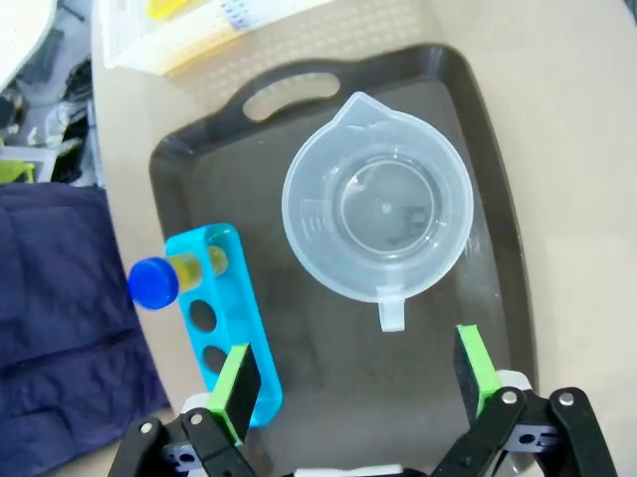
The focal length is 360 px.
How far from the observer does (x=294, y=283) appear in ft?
1.011

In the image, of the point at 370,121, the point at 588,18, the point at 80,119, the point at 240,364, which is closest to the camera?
the point at 240,364

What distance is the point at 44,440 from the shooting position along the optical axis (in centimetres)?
25.2

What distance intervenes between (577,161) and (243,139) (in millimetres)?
292

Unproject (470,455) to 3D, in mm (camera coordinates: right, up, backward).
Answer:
(36, -51, -71)

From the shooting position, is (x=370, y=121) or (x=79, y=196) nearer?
(x=370, y=121)

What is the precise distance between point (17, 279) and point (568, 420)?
0.425 m

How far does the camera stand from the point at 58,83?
139.7 cm

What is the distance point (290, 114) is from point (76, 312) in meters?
0.310

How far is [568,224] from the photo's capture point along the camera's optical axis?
25.2 centimetres

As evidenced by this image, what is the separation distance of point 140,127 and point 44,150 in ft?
4.612

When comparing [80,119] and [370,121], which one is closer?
[370,121]

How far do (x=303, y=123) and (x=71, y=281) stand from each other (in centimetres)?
30.4

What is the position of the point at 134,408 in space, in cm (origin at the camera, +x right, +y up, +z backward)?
(-23.1, -20.4, -37.4)

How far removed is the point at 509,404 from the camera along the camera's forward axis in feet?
0.280

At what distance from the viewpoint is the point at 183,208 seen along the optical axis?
1.041 feet

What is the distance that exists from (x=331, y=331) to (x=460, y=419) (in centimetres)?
14.7

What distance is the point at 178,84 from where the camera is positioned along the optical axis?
0.319 metres

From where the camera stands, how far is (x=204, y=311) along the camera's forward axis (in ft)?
0.894

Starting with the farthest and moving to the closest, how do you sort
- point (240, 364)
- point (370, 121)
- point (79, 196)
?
point (79, 196)
point (370, 121)
point (240, 364)

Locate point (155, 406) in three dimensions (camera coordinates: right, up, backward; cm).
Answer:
(-21.8, -21.5, -40.9)

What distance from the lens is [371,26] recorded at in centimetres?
27.2

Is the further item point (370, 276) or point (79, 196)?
point (79, 196)
